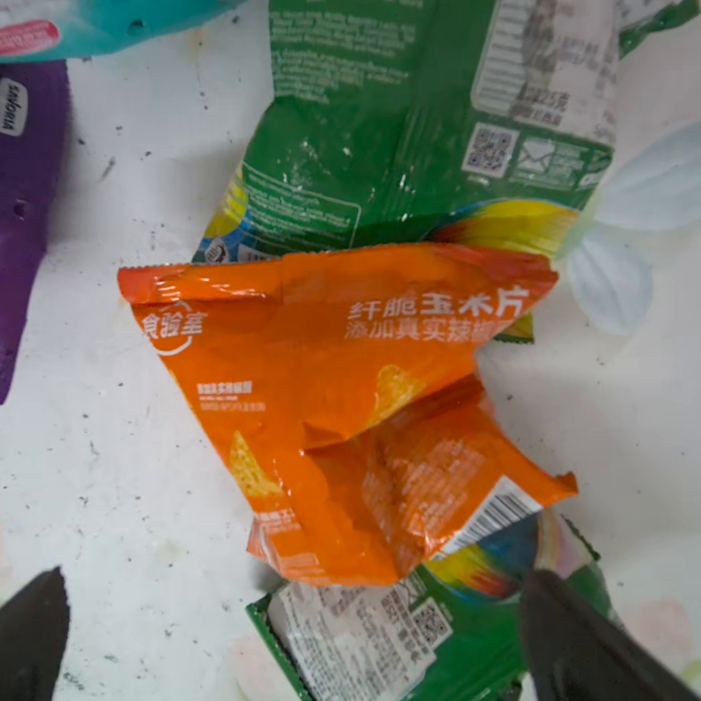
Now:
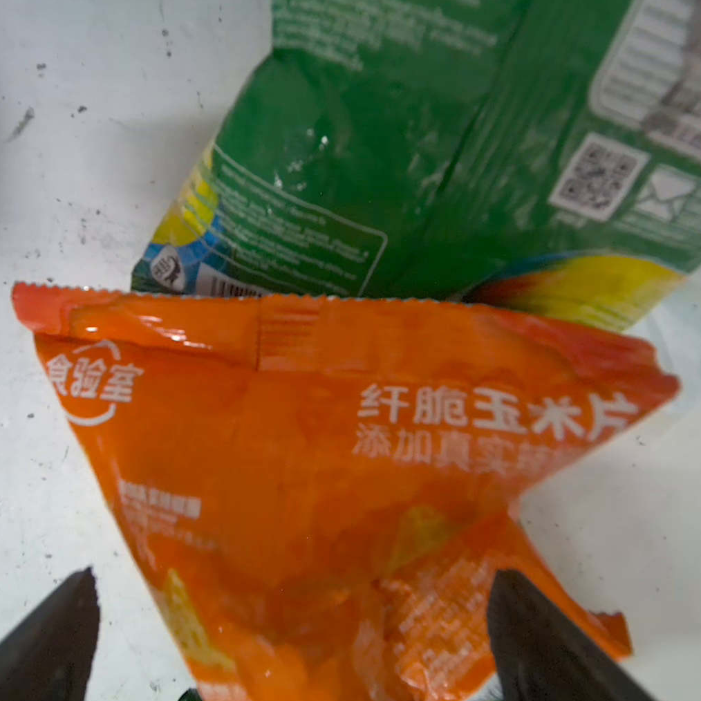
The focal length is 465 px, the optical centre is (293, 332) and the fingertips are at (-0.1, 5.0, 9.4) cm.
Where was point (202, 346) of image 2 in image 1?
[245, 293]
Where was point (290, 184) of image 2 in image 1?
[293, 180]
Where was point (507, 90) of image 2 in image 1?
[419, 103]
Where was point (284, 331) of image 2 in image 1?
[298, 277]
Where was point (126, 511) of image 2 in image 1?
[202, 404]
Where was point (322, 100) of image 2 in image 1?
[308, 124]
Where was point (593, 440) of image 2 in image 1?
[500, 315]
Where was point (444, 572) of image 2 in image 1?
[431, 449]
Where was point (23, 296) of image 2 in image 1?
[125, 276]
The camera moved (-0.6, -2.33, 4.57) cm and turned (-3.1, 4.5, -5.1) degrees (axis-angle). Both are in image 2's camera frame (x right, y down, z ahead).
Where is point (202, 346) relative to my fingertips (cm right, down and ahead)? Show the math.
In image 1: (245, 293)
Lens distortion: small
With the camera's turn undone = (245, 293) rotated by (3.1, -4.5, 5.1) degrees = (212, 261)
Parallax in y = 261 - 346 = -85 px
Pixels from centre = 261 - 332 = -71 px
Depth = (focal length * move down - pixels from centre * move ahead) / parallax = (465 * (-2.33) - (-71) * 4.57) / (-85) = (-1083.45 - (-324.47)) / (-85) = -758.98 / (-85) = 8.9 cm
Right of the camera = (x - centre x) * depth / focal length = (202 - 293) * 8.9 / 465 = -1.7 cm
Down from the camera = (y - centre y) * depth / focal length = (346 - 332) * 8.9 / 465 = 0.3 cm
From the fingertips = (right, down, depth) - fingertips = (-1.7, 0.3, 8.9) - (-0.1, 5.0, 9.4) = (-1.6, -4.7, -0.5) cm
If I closed now, would that point be between the fingertips? no
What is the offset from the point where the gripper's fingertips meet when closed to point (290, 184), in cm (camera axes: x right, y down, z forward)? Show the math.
In image 1: (293, 180)
Lens distortion: small, but non-square pixels can throw off triangulation
Depth: about 9.0 cm
Right of the camera: about -0.1 cm
Down from the camera: about -2.7 cm
From the fingertips = (right, down, depth) - fingertips = (-0.1, -2.7, 9.0) - (-0.1, 5.0, 9.4) = (0.0, -7.7, -0.4) cm
If I closed now, would that point be between the fingertips? no
